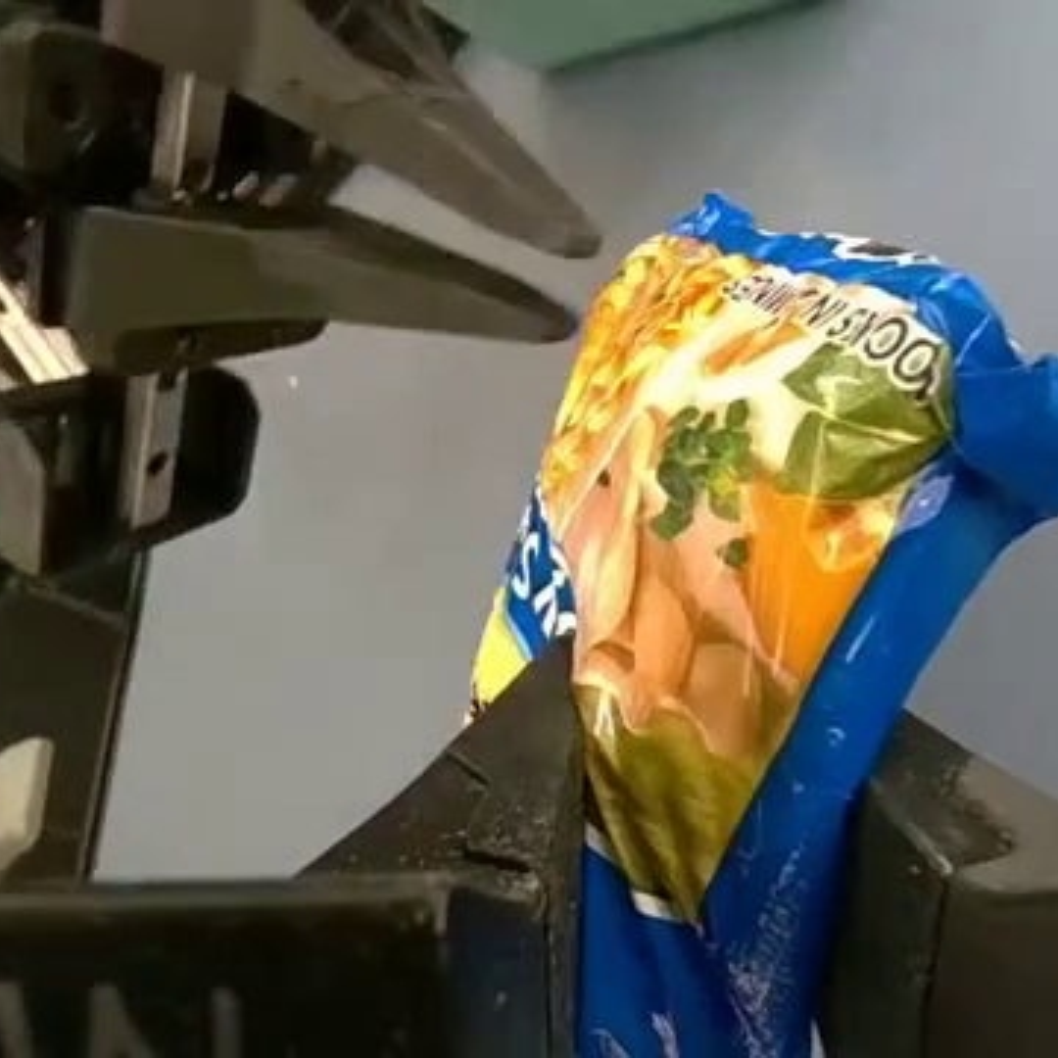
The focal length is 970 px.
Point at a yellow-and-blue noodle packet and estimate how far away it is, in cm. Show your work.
Position in the image: (745, 615)
Opposite edges: (576, 955), (905, 249)
Size in pixels = √((905 − 576)² + (955 − 249)²) = 779 px
Real size ≈ 6.7 cm
Depth = focal length × real size ÷ size in pixels = 970 × 6.7 ÷ 779 = 8.3 cm
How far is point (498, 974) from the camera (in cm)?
4.9
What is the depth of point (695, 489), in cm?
8.2
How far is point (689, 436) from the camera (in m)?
0.085
